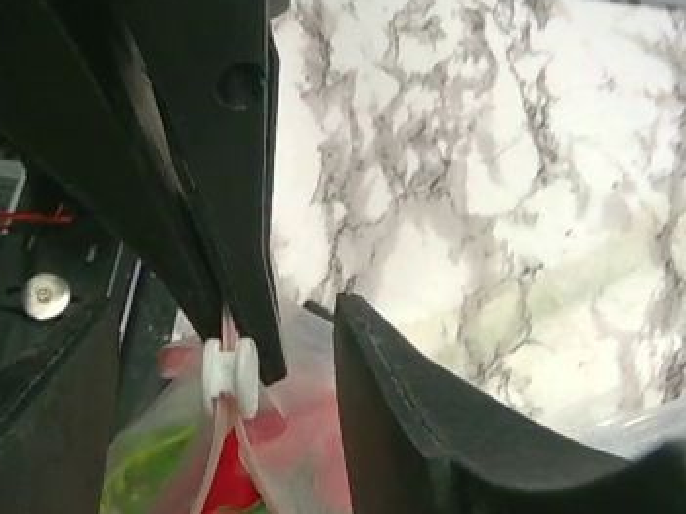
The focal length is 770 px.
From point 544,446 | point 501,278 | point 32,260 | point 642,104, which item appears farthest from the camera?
point 642,104

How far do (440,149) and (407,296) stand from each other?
0.379ft

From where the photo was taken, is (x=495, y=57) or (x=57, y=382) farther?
(x=495, y=57)

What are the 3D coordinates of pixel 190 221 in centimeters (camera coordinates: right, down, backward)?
(-2.9, -0.7, -14.3)

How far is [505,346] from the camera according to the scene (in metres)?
0.47

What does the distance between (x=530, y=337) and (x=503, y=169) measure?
121mm

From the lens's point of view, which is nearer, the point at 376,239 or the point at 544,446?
the point at 544,446

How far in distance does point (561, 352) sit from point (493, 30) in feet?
0.85

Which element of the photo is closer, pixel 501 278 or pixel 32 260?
pixel 32 260

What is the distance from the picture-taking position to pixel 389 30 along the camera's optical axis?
58.2cm

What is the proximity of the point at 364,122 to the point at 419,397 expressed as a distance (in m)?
0.46

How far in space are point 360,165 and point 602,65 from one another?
21.0 cm

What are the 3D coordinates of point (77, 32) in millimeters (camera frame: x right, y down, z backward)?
(-37, -31, -102)

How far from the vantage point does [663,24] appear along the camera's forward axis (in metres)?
0.62

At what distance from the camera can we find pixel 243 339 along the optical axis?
0.16 metres

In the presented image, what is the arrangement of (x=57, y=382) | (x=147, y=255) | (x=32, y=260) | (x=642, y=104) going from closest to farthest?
1. (x=57, y=382)
2. (x=147, y=255)
3. (x=32, y=260)
4. (x=642, y=104)

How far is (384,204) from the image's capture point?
0.51 meters

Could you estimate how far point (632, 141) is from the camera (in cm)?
55.8

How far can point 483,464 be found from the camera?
7.3 centimetres

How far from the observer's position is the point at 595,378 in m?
0.47

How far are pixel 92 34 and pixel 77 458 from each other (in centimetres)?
6.2

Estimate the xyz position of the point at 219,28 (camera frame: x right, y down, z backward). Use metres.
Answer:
(-0.018, -0.033, -0.108)

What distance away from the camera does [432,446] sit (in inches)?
3.11
